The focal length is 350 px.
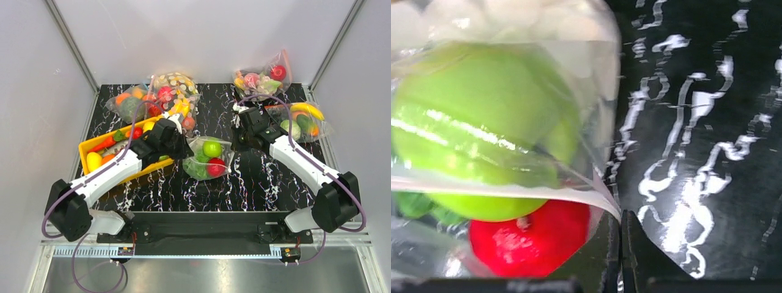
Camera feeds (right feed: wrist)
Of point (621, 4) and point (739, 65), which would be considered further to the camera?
point (621, 4)

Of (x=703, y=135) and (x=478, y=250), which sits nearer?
(x=478, y=250)

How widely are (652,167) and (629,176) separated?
21 millimetres

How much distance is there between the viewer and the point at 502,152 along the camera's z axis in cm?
15.6

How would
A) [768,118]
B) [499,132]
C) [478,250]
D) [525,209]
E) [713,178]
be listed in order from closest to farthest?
[499,132], [525,209], [478,250], [768,118], [713,178]

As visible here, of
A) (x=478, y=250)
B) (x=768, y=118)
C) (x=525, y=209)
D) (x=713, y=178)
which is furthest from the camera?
(x=713, y=178)

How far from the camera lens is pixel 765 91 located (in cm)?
23.9

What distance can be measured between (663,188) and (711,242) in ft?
0.190

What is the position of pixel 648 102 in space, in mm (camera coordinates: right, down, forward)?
(48, -33, 269)

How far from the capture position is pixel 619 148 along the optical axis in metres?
0.283

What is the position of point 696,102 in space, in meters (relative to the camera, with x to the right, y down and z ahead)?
(0.082, -0.033, 0.256)

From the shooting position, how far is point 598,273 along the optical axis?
81 millimetres

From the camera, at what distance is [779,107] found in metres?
0.237

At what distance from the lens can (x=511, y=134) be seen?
0.520 ft

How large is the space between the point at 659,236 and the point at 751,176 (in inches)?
3.44

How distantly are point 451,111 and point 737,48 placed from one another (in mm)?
190

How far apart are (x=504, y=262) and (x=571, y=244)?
40mm

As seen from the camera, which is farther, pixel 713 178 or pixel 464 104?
pixel 713 178

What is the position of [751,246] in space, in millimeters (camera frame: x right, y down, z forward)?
(129, 77, 258)

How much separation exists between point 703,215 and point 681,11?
6.02 inches

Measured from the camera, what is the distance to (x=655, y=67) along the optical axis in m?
0.263

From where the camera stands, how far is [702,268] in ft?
0.901

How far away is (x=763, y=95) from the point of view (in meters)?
0.239
